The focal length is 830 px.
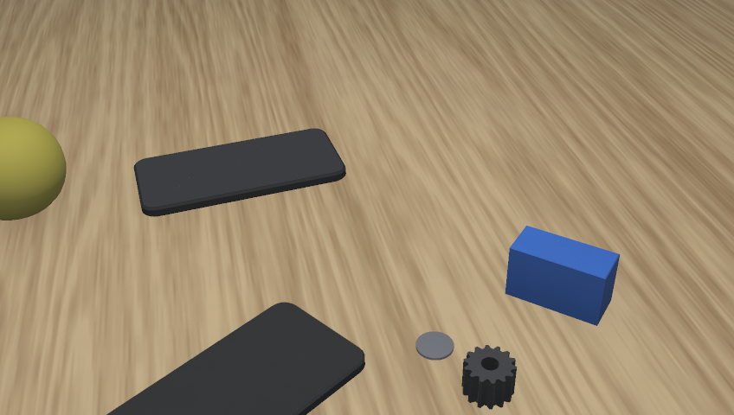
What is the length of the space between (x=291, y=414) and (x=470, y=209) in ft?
0.744

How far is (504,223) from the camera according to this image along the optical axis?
58.7cm

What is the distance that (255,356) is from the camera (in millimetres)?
473

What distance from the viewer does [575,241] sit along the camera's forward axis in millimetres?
506

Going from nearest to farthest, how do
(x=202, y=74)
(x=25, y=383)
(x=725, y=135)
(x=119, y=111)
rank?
(x=25, y=383), (x=725, y=135), (x=119, y=111), (x=202, y=74)

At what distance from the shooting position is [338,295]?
528 mm

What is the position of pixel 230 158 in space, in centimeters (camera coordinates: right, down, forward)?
(-10.7, -3.8, 65.1)

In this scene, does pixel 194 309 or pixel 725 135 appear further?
pixel 725 135

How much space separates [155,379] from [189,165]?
0.712 ft

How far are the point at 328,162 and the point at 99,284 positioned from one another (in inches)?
7.74

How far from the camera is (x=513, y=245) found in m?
0.505

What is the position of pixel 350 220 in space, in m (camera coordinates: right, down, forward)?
(-0.012, 0.010, 0.593)

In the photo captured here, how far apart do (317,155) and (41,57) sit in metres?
0.358

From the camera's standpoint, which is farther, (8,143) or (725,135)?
(725,135)

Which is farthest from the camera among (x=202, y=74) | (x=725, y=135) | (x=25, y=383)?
(x=202, y=74)

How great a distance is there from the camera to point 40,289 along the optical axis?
539mm

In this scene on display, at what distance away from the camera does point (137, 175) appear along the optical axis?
0.635m

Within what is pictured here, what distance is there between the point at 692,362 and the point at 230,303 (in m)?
0.277

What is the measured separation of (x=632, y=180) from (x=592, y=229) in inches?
2.96

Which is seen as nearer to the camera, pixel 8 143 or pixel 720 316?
pixel 720 316

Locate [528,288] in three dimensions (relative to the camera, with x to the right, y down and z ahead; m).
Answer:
(0.099, 0.050, 0.512)

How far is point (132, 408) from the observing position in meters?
0.444

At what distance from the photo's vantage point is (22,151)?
1.857ft
